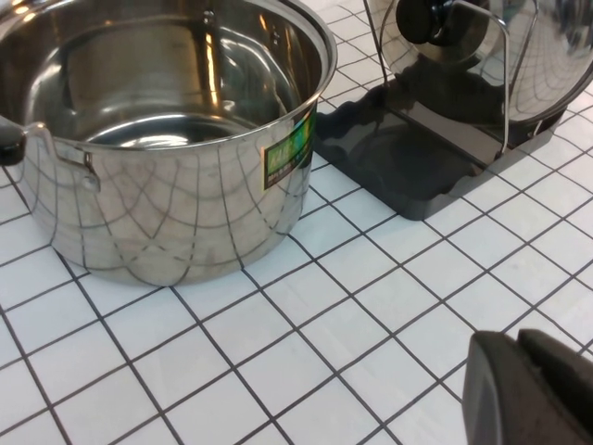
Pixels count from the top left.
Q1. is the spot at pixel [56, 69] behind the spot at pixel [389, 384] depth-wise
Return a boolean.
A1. true

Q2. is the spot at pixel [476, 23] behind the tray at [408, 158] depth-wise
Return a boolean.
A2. false

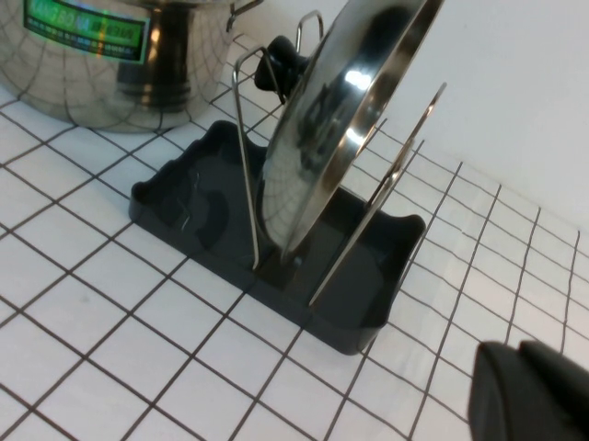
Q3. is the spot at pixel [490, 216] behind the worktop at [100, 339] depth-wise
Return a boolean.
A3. true

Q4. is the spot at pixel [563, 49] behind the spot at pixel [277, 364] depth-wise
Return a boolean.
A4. true

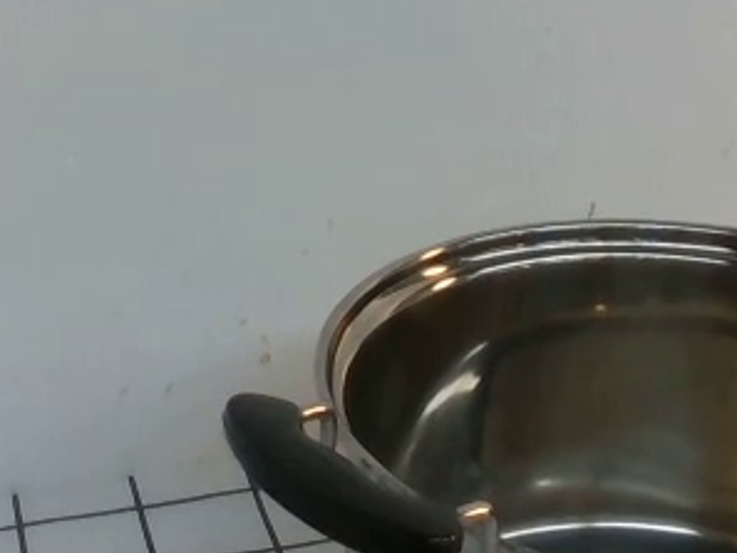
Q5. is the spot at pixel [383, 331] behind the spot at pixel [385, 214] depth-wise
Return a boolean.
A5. false

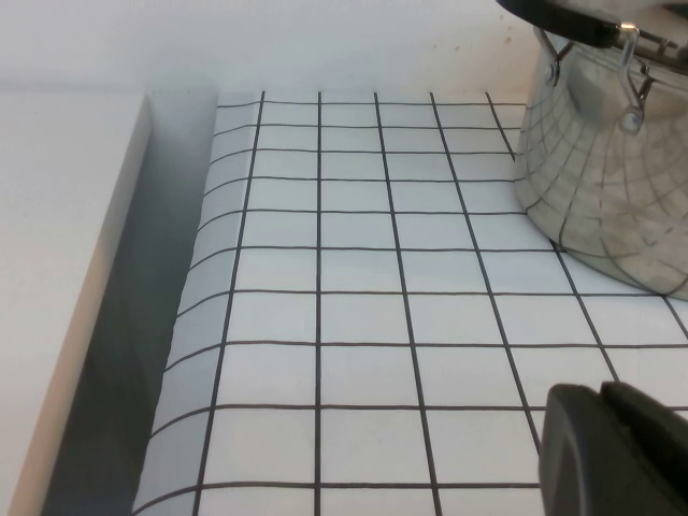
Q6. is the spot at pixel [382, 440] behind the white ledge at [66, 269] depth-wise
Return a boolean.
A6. false

